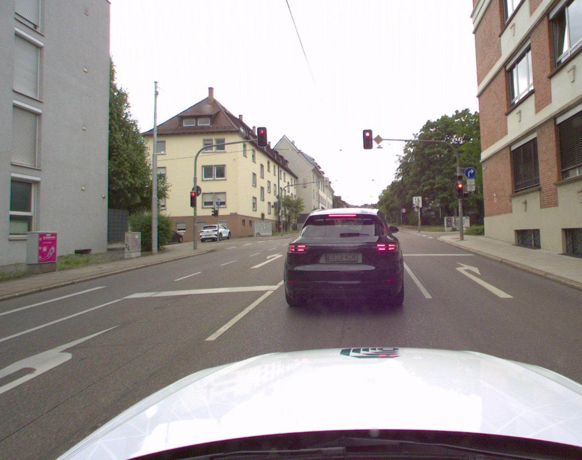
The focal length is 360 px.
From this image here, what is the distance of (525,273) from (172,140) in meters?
38.9

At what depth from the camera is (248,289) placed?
809 cm

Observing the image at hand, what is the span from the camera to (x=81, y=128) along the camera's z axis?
1864 cm

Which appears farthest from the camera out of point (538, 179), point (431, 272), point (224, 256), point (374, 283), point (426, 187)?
point (426, 187)

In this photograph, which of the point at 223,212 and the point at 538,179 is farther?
the point at 223,212

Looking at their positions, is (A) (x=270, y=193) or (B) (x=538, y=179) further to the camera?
(A) (x=270, y=193)

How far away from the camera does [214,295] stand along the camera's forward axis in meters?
7.86

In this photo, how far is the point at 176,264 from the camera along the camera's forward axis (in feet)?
49.5

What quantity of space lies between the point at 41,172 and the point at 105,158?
364 centimetres

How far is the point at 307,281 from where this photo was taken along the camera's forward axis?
18.1 ft

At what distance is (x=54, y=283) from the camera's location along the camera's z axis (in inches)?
445

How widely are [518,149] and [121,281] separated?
15176 millimetres

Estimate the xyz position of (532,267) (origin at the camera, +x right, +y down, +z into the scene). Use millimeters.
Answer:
(6317, 1003, 8342)

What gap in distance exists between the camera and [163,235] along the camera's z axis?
1999cm

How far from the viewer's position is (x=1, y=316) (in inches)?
309

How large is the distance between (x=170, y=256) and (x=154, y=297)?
10076mm

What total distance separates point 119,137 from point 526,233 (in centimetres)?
2099

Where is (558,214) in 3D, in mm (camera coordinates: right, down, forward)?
(8932, -492, 10390)

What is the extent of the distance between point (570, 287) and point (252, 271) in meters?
7.91

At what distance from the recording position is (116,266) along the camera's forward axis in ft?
47.7

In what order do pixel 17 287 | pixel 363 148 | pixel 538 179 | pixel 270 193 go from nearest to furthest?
pixel 17 287 < pixel 538 179 < pixel 363 148 < pixel 270 193

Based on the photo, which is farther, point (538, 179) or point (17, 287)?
point (538, 179)

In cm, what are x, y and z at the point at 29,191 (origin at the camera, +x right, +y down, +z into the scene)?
(-996, -157, 1655)
